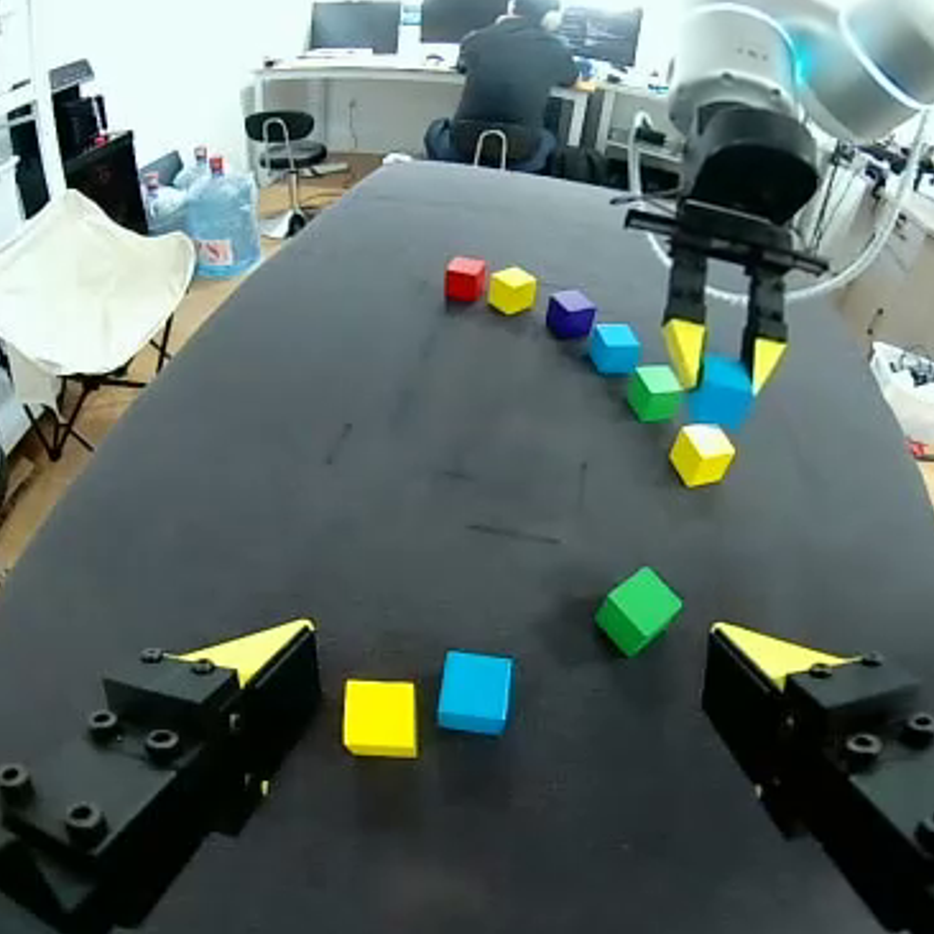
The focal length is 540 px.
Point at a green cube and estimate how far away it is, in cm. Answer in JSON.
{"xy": [641, 603], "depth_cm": 26.0}
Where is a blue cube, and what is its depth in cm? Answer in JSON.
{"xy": [475, 685], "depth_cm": 22.1}
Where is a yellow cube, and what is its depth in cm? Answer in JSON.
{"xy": [703, 450], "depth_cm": 34.3}
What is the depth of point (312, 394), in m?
0.383
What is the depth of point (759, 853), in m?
0.186
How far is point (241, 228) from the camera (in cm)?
178.1
